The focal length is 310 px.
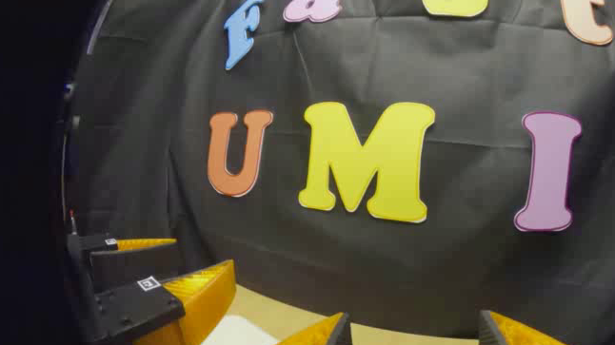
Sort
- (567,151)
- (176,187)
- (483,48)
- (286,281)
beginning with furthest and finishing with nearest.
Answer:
(176,187) > (286,281) > (483,48) > (567,151)

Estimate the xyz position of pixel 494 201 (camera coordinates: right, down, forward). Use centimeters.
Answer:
(40.2, 6.3, 58.6)

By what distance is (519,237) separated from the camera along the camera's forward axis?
56.6 centimetres

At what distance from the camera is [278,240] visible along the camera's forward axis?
897mm

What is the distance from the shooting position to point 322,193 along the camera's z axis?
31.88 inches

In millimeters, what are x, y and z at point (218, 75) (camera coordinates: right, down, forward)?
(-384, -442, 1184)

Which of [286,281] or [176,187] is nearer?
[286,281]

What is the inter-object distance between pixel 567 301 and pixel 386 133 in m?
0.684

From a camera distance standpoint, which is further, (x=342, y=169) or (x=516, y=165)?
(x=342, y=169)

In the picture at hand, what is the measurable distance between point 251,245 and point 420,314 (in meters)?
0.563

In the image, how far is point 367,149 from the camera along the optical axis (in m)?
0.744

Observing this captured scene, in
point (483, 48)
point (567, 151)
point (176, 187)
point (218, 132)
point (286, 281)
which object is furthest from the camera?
point (176, 187)

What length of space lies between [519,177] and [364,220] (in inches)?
15.21

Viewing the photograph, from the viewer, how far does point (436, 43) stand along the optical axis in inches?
27.77

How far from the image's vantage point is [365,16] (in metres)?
0.826

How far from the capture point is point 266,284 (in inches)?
36.94

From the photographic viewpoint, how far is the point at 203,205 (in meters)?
1.141

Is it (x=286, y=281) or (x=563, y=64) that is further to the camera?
(x=286, y=281)

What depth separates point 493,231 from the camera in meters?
0.588

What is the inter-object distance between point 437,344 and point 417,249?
0.322 metres

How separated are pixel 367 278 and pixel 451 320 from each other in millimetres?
255

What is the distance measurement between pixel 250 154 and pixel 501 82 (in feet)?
2.469

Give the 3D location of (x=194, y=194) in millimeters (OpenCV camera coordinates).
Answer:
(-452, 80, 1175)
